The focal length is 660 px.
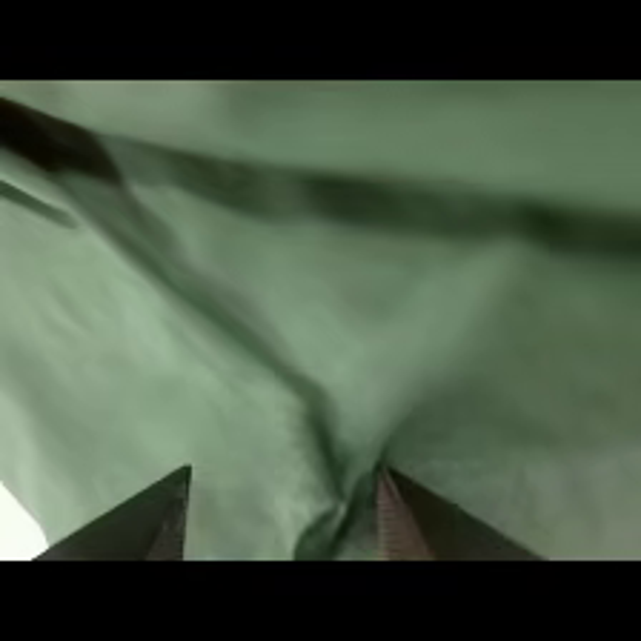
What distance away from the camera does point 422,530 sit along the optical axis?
0.153m

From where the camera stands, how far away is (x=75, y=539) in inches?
5.54

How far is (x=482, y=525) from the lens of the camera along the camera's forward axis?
0.148 meters

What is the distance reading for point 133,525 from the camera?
149 mm

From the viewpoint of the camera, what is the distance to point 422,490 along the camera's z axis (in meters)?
0.171
